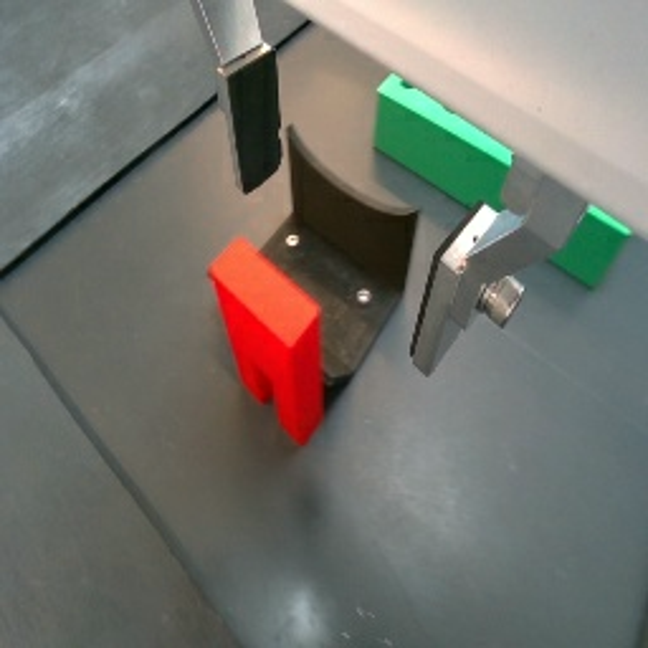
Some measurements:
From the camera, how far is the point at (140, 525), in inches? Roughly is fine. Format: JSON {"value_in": 10}
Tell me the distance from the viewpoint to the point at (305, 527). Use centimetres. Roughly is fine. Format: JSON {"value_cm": 26}
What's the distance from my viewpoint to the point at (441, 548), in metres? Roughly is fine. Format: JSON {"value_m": 0.25}
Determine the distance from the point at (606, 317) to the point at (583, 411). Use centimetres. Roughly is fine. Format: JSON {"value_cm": 7}
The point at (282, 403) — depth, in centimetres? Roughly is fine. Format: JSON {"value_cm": 25}
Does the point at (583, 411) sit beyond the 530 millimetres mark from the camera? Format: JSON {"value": false}
